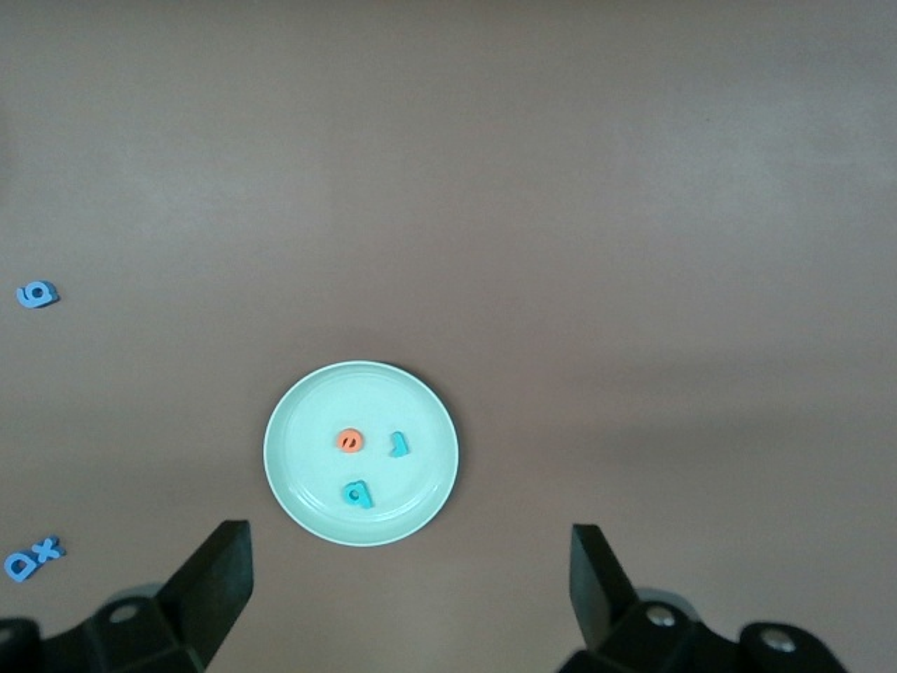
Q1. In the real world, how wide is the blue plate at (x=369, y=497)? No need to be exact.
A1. 20 cm.

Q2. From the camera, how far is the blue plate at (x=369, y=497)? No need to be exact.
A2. 58 cm.

